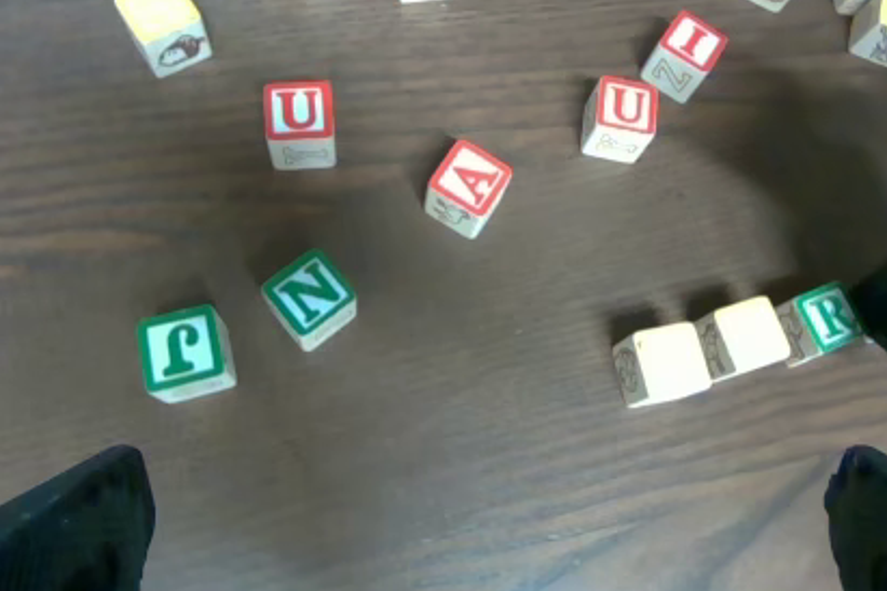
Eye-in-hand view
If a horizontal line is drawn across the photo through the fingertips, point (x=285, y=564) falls below it.
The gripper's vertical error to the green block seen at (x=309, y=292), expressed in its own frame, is 0.07 metres down.
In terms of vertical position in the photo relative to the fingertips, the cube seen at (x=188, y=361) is further up.
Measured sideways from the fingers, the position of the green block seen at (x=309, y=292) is 0.07 metres to the left.
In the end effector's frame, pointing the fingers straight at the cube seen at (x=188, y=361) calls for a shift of 0.11 metres to the left and 0.09 metres down.
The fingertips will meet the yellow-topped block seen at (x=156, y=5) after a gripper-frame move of 0.15 metres to the left, 0.03 metres up and 0.27 metres forward.
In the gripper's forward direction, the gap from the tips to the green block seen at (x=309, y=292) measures 0.18 metres.
